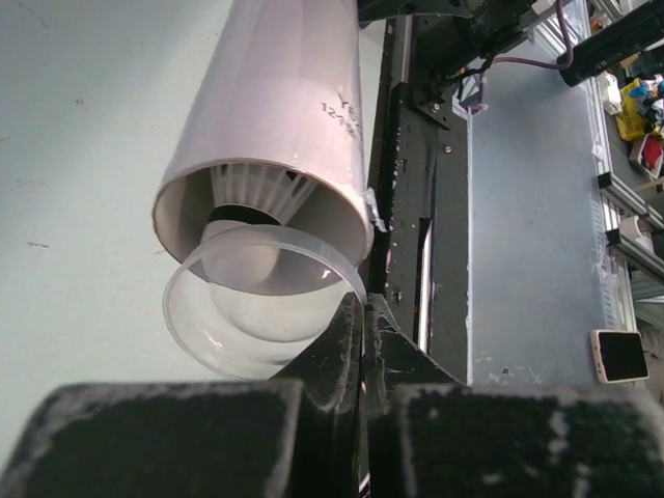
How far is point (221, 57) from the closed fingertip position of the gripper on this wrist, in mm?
102

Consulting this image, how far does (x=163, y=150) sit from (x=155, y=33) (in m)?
0.102

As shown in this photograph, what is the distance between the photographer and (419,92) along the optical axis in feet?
1.763

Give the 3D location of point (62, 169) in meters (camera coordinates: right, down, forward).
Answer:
(-0.173, -0.051, 0.303)

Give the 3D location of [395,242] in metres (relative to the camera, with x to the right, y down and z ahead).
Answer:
(0.067, -0.007, 0.457)

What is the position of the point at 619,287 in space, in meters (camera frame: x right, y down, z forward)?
(0.512, 0.069, 0.748)

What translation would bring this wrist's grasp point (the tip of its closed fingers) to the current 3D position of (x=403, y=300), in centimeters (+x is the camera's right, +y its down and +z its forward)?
(6.0, 3.3, 29.2)

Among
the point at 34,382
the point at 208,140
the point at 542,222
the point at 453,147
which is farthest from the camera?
the point at 542,222

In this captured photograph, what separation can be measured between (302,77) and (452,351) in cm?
37.6

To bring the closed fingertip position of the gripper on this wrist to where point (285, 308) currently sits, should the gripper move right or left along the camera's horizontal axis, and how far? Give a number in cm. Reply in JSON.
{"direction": "left", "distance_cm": 2.6}

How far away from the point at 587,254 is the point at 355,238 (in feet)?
2.280

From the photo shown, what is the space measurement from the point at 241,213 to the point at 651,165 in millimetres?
4086

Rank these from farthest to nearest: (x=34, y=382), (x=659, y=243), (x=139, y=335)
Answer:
(x=659, y=243)
(x=139, y=335)
(x=34, y=382)

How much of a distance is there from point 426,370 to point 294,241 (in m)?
0.062

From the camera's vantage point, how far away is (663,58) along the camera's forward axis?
356.3 cm

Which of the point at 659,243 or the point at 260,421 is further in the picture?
the point at 659,243

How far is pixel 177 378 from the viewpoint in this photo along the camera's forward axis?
12.09 inches

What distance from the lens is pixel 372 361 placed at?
0.296 feet

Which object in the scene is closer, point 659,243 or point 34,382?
point 34,382

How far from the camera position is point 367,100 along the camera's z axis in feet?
1.625

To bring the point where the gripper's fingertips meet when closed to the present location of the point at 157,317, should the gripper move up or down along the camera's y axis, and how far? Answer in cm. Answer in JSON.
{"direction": "down", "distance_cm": 2.8}

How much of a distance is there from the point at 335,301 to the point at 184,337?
0.161 feet

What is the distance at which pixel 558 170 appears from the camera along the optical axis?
72.6 centimetres

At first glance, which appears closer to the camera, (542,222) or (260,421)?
(260,421)

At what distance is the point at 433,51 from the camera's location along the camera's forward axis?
54.6cm

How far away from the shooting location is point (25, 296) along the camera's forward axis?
0.273 meters

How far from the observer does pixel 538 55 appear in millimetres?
802
